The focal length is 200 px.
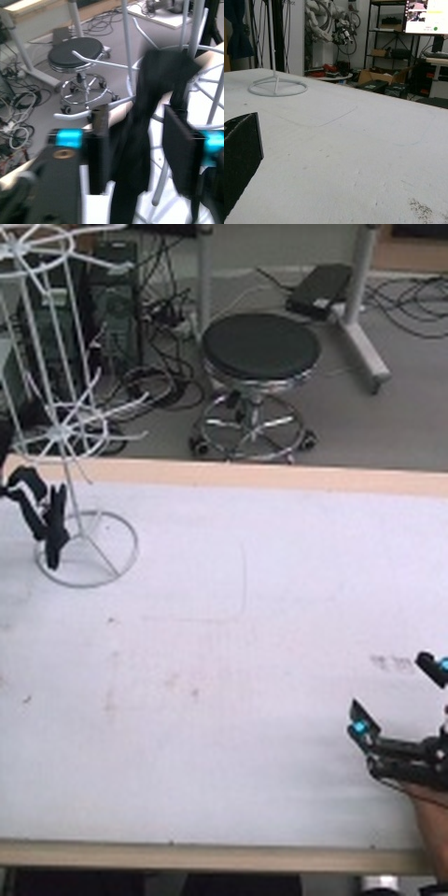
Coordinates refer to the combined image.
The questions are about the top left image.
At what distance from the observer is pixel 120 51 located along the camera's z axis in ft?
6.232

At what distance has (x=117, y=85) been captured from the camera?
1.571m

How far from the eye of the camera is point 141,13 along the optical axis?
2.352 metres

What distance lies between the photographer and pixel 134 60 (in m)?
1.779

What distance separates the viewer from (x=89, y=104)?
4.677 ft

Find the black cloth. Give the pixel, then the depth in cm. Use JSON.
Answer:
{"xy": [152, 93], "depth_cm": 10.9}

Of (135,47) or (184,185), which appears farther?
(135,47)

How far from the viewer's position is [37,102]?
1532mm

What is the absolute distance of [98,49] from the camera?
3.593 ft

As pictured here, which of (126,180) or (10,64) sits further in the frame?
(10,64)

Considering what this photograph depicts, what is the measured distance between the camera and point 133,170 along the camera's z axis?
0.114 metres

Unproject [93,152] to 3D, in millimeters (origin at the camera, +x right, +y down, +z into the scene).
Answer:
(-8, 16, 81)

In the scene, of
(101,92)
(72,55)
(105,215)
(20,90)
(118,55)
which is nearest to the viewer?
(105,215)

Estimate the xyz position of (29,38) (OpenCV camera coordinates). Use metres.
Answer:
(-0.644, -0.573, 1.591)

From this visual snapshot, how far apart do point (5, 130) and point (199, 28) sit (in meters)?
1.415

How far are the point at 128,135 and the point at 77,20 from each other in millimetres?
1874

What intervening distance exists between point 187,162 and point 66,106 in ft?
4.455

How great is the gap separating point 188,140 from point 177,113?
3.1cm
